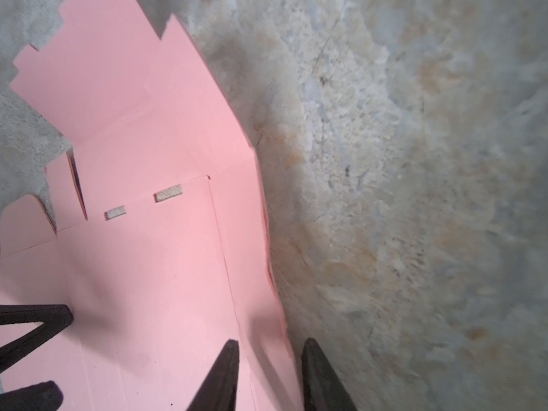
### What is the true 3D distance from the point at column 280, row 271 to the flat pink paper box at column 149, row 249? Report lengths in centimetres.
Approximately 7.8 centimetres.

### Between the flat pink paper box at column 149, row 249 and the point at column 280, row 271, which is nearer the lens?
That would be the point at column 280, row 271.

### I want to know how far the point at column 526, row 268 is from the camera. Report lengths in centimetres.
That's 7.1 centimetres.

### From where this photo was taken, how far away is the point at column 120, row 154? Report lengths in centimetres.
Close to 13.3 centimetres.

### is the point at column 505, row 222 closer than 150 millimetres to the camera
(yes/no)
Yes

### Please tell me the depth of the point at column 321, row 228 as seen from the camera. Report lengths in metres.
Close to 0.094 metres.

